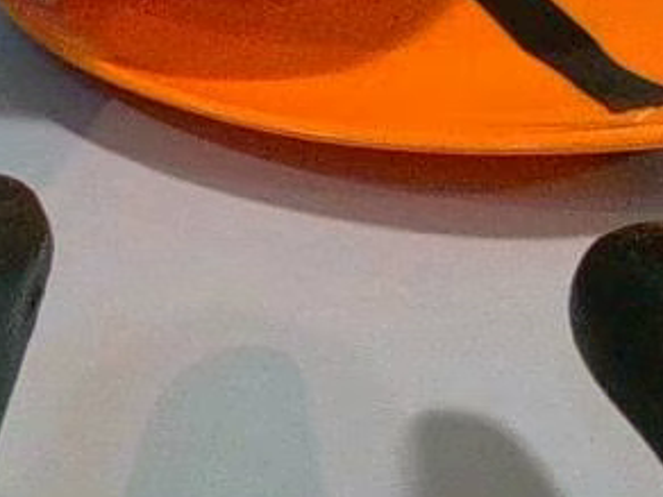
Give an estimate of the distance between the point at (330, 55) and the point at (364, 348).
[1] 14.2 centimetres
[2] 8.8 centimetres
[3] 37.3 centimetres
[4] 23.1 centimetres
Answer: 2
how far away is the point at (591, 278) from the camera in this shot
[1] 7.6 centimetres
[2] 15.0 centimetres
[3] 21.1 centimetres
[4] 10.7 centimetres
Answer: 4
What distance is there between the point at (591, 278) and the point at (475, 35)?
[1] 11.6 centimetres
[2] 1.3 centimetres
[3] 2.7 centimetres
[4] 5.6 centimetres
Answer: 1
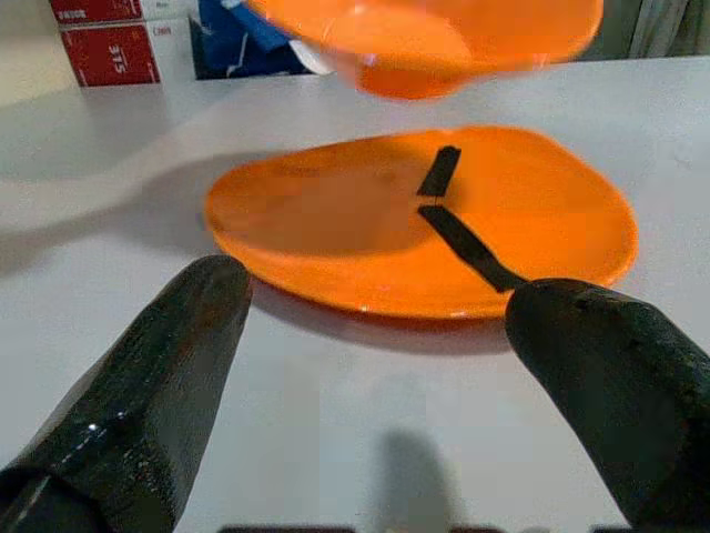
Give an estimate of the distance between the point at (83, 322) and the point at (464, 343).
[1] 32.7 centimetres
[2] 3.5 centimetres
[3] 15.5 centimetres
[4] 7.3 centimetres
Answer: 3
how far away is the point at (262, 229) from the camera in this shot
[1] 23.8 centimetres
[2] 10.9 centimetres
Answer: 1
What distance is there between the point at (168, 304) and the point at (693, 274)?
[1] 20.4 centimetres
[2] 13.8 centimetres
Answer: 1
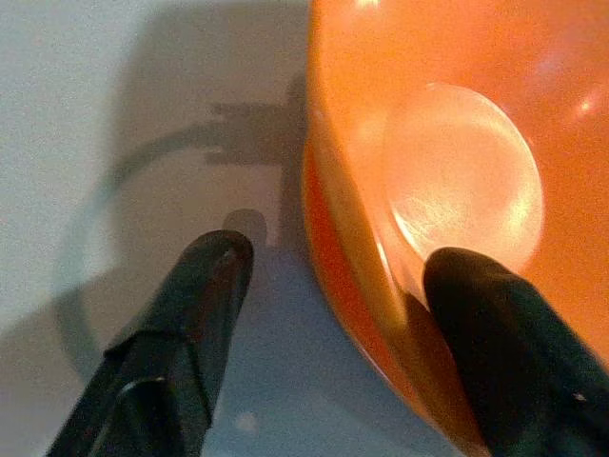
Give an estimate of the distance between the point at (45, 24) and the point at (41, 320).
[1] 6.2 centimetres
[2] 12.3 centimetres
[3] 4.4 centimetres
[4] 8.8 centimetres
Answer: 4
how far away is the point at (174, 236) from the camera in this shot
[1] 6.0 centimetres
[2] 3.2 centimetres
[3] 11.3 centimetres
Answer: 3
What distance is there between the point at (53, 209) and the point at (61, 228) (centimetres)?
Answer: 0.6 centimetres
